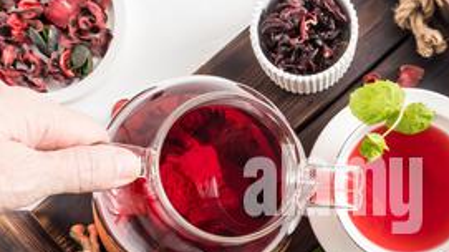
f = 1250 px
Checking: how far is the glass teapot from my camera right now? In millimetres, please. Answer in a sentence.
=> I'd estimate 804 mm.
